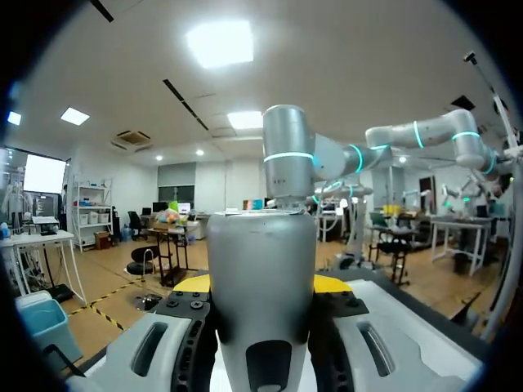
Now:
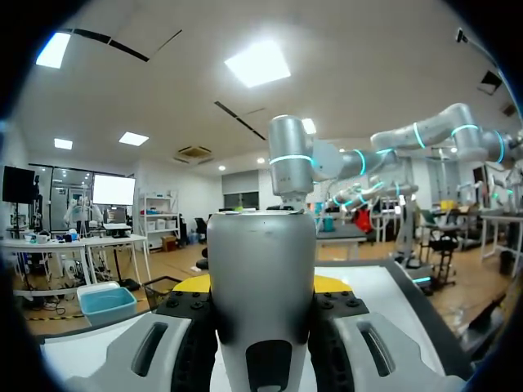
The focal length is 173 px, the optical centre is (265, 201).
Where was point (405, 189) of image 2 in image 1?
[359, 191]
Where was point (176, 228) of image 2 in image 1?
[109, 222]
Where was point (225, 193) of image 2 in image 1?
[160, 186]
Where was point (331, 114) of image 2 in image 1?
hidden
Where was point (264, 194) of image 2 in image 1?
[200, 189]
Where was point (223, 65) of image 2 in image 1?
[184, 38]
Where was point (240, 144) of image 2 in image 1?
[181, 133]
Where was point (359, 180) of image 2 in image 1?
hidden
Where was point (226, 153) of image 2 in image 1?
[166, 142]
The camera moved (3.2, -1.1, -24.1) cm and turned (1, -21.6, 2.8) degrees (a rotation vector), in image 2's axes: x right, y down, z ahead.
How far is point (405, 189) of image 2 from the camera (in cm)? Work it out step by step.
In image 1: (359, 191)
Lens distortion: too large to triangulate
Depth ≈ 143.6 cm
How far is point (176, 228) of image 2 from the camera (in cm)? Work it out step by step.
In image 1: (109, 222)
Lens distortion: too large to triangulate
Depth ≈ 458.3 cm
